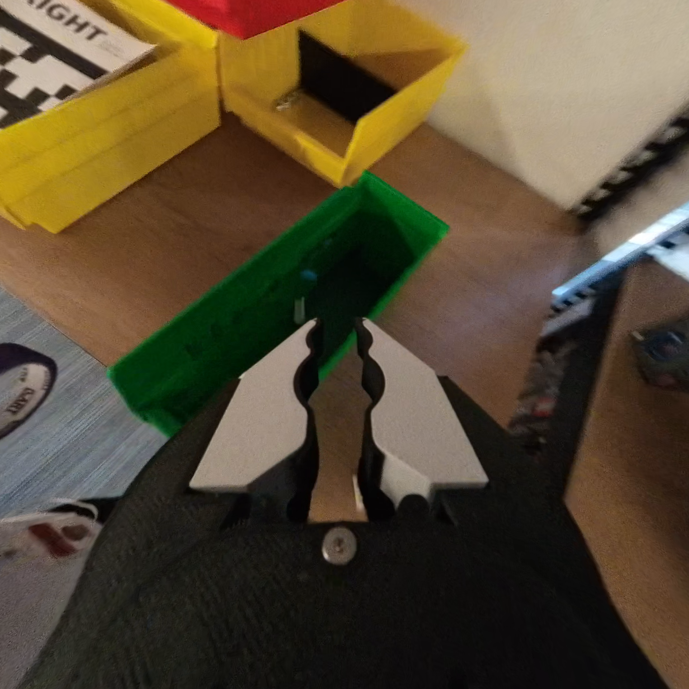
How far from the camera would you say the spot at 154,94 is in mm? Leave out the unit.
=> 310
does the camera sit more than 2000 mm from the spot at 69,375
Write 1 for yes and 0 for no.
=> 0
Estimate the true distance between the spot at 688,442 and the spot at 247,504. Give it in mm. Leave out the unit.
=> 529
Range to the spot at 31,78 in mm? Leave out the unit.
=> 287
